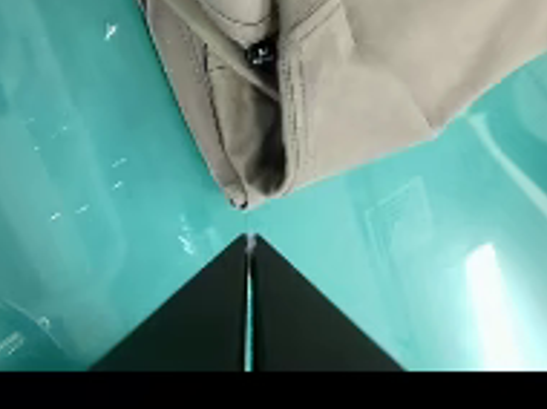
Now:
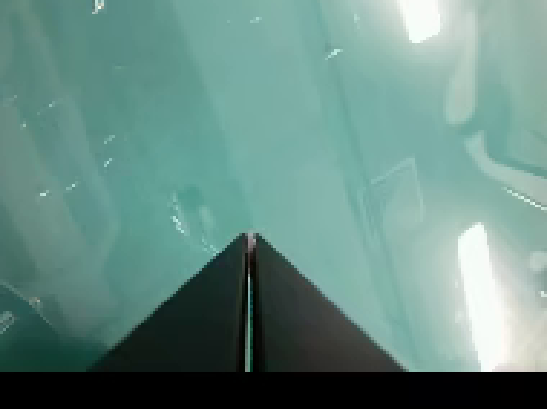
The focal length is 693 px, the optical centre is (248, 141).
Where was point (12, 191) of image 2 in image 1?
[22, 213]
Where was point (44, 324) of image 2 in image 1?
[53, 344]
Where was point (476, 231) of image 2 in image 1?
[486, 251]
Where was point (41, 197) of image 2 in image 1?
[52, 219]
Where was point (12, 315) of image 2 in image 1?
[21, 335]
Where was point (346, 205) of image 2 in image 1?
[354, 226]
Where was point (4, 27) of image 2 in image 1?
[15, 52]
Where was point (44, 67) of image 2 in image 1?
[55, 91]
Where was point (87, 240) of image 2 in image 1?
[96, 261]
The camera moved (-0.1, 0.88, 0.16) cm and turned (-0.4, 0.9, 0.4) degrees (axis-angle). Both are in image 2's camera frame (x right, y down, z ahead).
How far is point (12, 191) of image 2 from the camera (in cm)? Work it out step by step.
In image 1: (22, 213)
Lens distortion: small
Without the rotation = (22, 213) rotated by (0.4, -0.9, -0.4) degrees = (11, 210)
Shift in y = 210 - 191 = 19 px
Pixels from centre = 210 - 141 = 69 px
Depth = (focal length * move down - pixels from centre * move ahead) / shift = (693 * 0.88 - 69 * 0.16) / 19 = (609.84 - 11.04) / 19 = 598.8 / 19 = 31.5 cm
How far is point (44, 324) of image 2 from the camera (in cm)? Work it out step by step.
In image 1: (53, 344)
Lens distortion: small
Without the rotation = (53, 344) rotated by (0.4, -0.9, -0.4) degrees = (43, 341)
Shift in y = 341 - 324 = 17 px
Pixels from centre = 341 - 141 = 200 px
Depth = (focal length * move down - pixels from centre * move ahead) / shift = (693 * 0.88 - 200 * 0.16) / 17 = (609.84 - 32) / 17 = 577.84 / 17 = 34.0 cm
